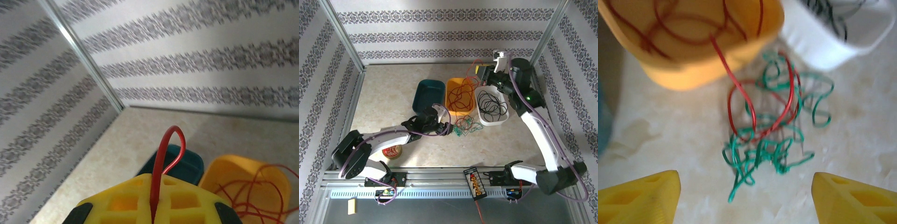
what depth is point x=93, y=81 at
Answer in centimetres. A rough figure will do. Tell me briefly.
The estimated depth of point x=93, y=81 from the camera is 89 centimetres.
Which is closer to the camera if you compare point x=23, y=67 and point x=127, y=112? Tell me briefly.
Comparing point x=23, y=67 with point x=127, y=112, the nearer to the camera is point x=23, y=67.
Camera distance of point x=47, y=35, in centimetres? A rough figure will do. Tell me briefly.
In camera coordinates, point x=47, y=35 has a depth of 72 centimetres.
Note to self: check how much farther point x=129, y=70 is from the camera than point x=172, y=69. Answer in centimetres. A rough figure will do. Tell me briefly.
Along the optical axis, point x=129, y=70 is offset behind point x=172, y=69 by 13 centimetres.
